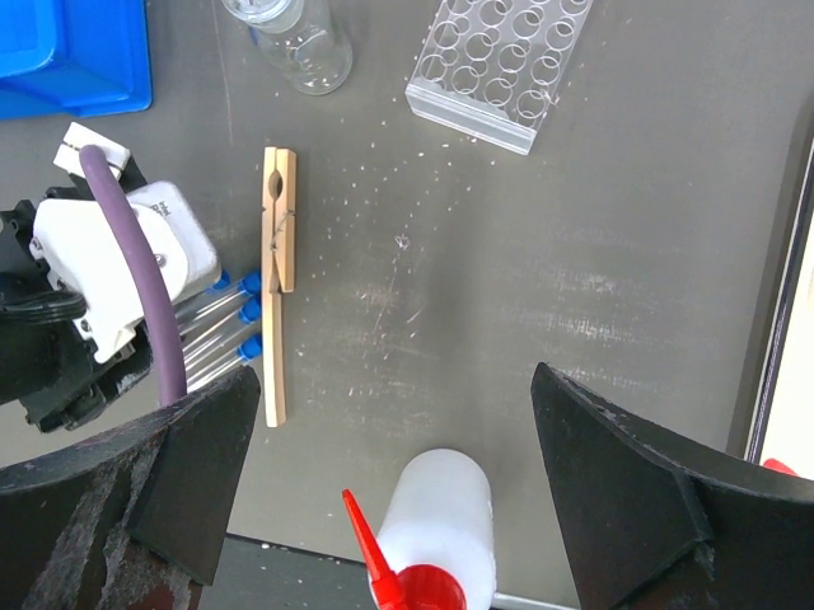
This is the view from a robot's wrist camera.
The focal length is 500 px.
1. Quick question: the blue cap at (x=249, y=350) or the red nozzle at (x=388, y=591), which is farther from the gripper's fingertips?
blue cap
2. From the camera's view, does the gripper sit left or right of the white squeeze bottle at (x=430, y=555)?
left
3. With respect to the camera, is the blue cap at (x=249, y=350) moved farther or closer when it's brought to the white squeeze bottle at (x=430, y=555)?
closer
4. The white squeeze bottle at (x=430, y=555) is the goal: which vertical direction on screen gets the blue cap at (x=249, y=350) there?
down
